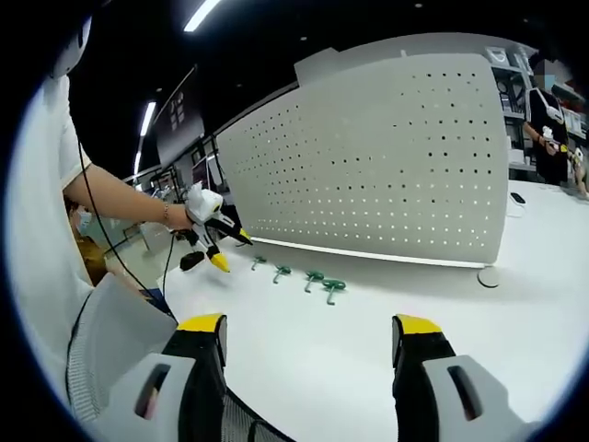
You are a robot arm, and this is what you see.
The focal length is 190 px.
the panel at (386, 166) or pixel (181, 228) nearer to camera panel at (386, 166)
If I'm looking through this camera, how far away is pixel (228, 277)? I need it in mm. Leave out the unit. 453
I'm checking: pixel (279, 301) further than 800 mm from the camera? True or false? False.
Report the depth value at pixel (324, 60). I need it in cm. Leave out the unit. 209.0
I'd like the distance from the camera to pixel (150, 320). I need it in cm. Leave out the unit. 27.8
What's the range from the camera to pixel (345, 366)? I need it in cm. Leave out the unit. 19.0
